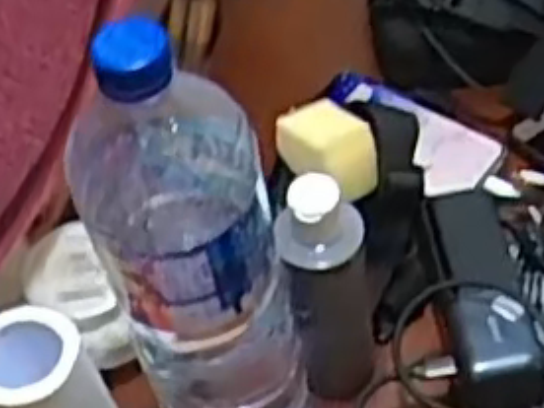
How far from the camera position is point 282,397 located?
2.146ft

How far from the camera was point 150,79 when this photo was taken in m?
0.48

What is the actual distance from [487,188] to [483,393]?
16.6cm

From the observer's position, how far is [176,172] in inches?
23.17

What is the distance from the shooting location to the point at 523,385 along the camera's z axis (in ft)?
2.23

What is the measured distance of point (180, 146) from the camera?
1.880ft

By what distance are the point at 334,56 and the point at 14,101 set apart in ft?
1.41

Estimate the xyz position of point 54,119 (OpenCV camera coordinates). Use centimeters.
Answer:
(-12.2, -4.7, 66.6)

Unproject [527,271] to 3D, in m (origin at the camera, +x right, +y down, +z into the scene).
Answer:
(0.166, 0.043, 0.734)

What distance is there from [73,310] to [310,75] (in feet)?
1.27

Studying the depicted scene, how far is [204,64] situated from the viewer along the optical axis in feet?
3.19

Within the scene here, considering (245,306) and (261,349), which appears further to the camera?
(261,349)

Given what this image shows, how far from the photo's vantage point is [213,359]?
2.048 ft

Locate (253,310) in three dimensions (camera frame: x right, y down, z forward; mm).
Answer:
(-9, 53, 570)

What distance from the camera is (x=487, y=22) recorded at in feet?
2.67

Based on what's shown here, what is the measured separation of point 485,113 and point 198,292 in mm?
386

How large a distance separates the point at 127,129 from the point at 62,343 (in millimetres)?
171

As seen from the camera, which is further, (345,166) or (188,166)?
(345,166)

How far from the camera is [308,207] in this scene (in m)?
0.60

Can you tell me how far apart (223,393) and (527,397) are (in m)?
0.19
